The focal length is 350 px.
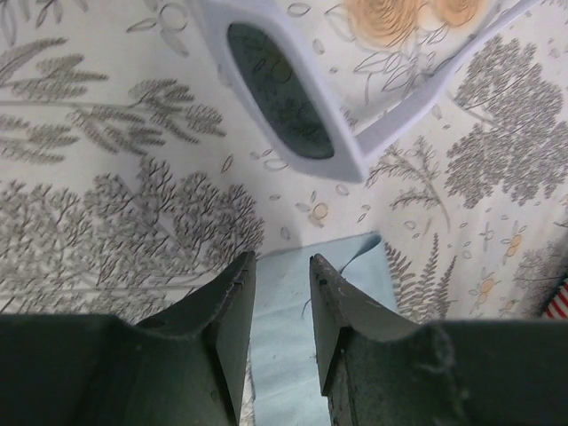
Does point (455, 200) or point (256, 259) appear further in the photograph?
point (455, 200)

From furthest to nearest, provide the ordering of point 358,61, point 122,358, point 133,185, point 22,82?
point 358,61
point 133,185
point 22,82
point 122,358

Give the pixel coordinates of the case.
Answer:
(558, 301)

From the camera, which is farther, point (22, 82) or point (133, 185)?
point (133, 185)

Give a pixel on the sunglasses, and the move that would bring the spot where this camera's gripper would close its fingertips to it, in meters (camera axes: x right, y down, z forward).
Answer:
[284, 93], offset (0.002, -0.067, -0.016)

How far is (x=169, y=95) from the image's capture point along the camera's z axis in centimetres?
11.7

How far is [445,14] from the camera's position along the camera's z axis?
15.2 cm

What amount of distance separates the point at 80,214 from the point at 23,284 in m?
0.031

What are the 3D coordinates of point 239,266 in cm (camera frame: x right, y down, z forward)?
(-1.7, 1.8, 12.4)

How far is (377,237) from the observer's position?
0.180 metres

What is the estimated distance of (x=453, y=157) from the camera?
184 mm

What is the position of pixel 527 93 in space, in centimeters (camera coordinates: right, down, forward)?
(13.6, -6.9, 19.2)

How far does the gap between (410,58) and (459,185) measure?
79 mm

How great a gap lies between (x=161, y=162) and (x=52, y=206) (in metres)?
0.038

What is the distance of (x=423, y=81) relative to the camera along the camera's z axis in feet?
0.523

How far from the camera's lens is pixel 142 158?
0.120 meters

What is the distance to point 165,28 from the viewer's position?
0.111m

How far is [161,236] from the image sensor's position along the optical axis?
132mm

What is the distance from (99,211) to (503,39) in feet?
0.661
